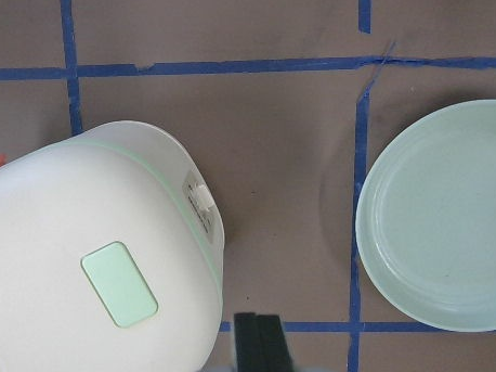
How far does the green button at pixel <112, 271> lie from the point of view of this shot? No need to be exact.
26 cm or so.
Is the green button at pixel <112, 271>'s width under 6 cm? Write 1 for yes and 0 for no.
1
